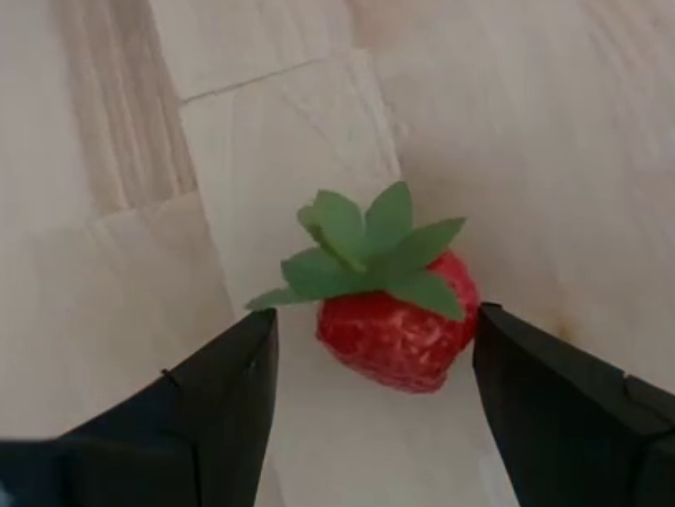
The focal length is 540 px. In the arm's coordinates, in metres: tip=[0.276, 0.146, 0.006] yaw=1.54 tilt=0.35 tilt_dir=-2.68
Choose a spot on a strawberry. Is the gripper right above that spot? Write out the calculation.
Strawberry: at (391, 283)
Spot straight below the gripper: (373, 327)
Offset right in the picture ≈ 0.004 m
Offset up in the picture ≈ 0.010 m
Picture right, in the arm's axes = (cos(yaw), sin(yaw)) = (cos(1.54), sin(1.54)) = (0.031, 1.000)
Picture up, in the arm's axes = (-sin(yaw), cos(yaw)) = (-1.000, 0.031)
Move = offset right × picture right + offset up × picture up = 0.004 × (0.031, 1.000) + 0.010 × (-1.000, 0.031) = (-0.010, 0.004) m
Target = tip + move = (0.276, 0.146) + (-0.010, 0.004) = (0.266, 0.150) m
Length of the move = √((-0.010)² + 0.004²) = 0.011 m
Lined up (within 0.02 m)? 0.011 < 0.02, so yes
